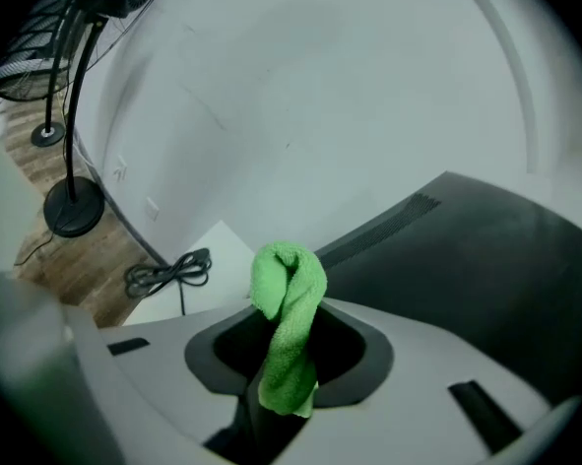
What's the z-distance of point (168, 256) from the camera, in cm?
69.2 cm
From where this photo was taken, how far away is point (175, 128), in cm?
36.6 cm
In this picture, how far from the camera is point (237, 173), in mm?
431 mm
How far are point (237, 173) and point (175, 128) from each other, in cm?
29.1 cm
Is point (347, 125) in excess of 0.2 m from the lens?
Yes
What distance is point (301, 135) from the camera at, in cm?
36.0 cm
